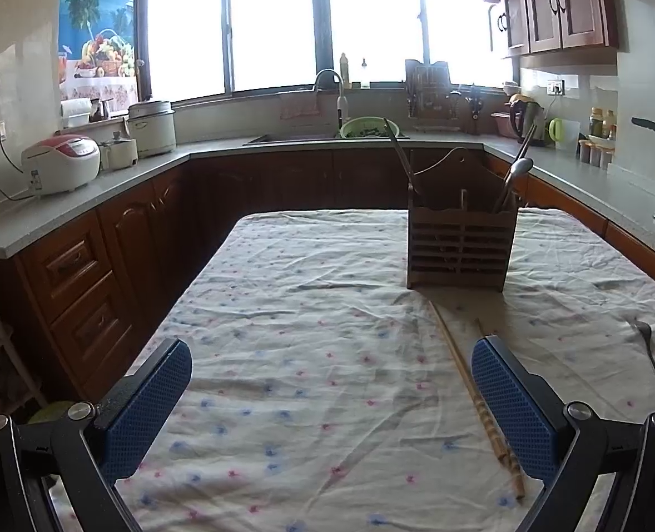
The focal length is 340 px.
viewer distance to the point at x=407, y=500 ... 0.20 m
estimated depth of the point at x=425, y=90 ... 1.66 m
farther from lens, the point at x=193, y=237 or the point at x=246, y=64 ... The point at x=246, y=64
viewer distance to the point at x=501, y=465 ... 0.21 m
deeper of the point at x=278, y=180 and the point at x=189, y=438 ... The point at x=278, y=180
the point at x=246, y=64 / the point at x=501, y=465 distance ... 2.44 m
